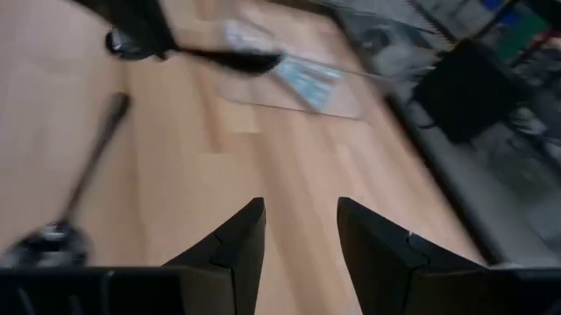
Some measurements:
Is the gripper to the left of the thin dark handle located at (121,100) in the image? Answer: no
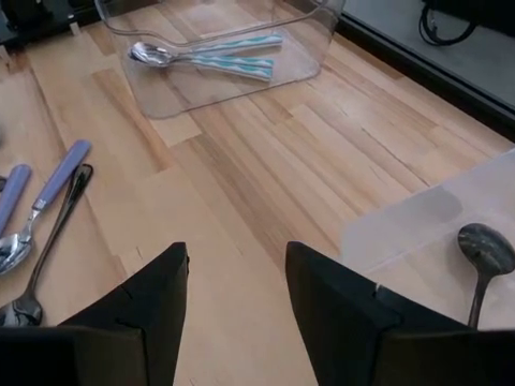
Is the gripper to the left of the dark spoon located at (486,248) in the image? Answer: yes
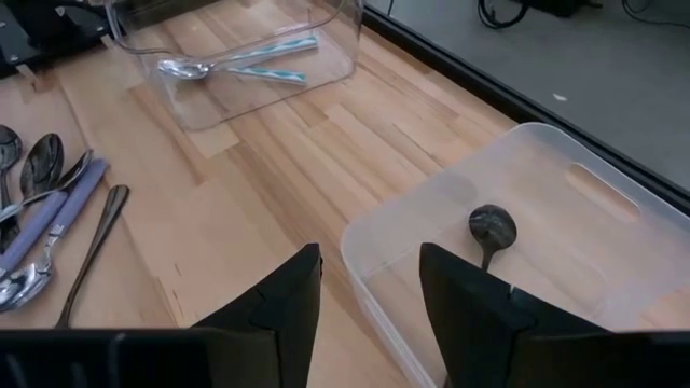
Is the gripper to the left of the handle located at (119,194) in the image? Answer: no
